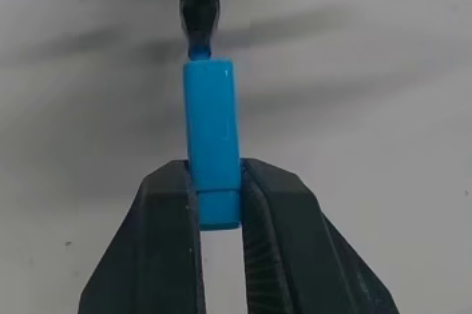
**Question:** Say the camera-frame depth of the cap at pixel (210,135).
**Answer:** About 10.1 centimeters.

